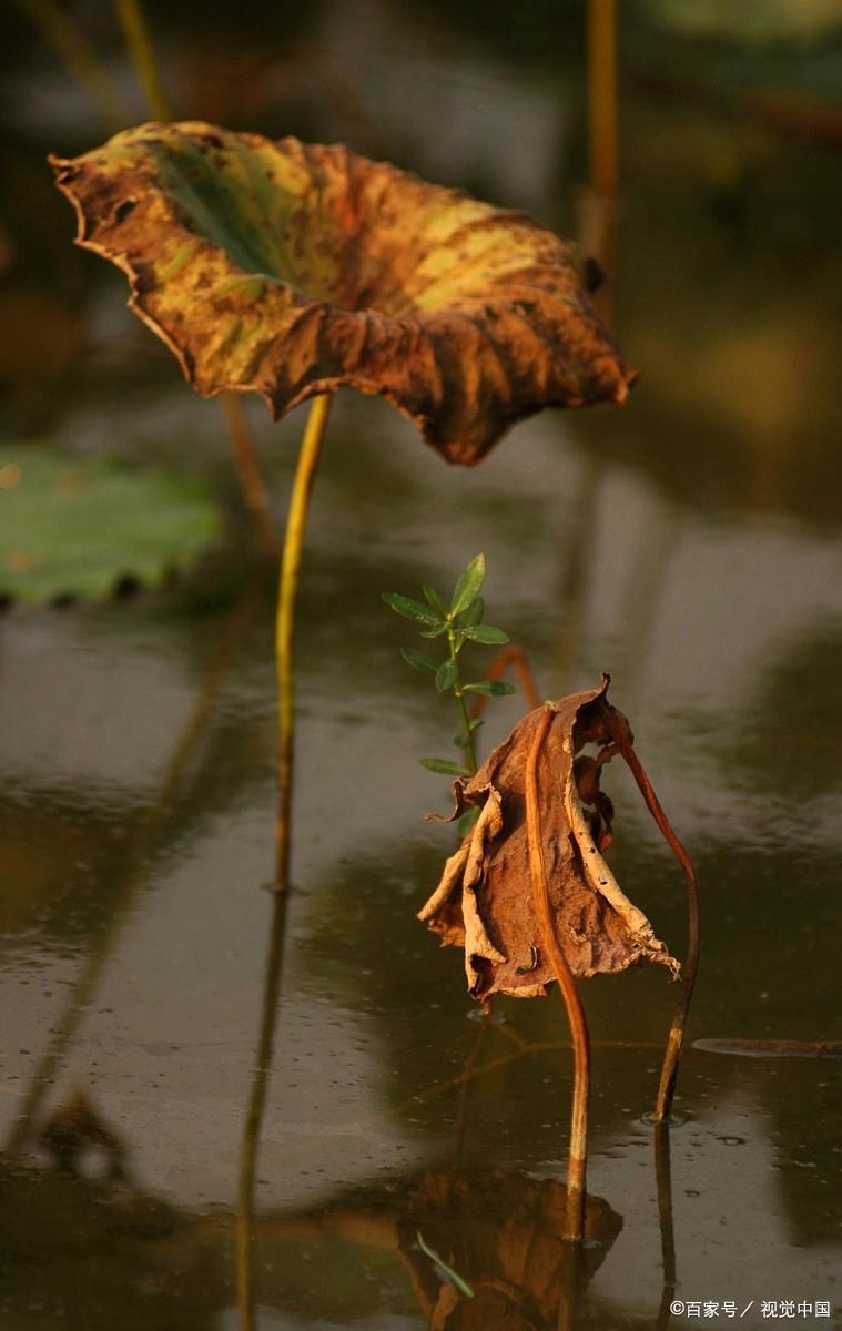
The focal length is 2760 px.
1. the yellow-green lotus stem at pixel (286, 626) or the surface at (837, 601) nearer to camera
The yellow-green lotus stem at pixel (286, 626) is closer to the camera.
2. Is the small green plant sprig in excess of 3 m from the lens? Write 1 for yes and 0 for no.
0
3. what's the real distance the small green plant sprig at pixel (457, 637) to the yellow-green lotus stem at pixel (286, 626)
It's about 0.21 m.
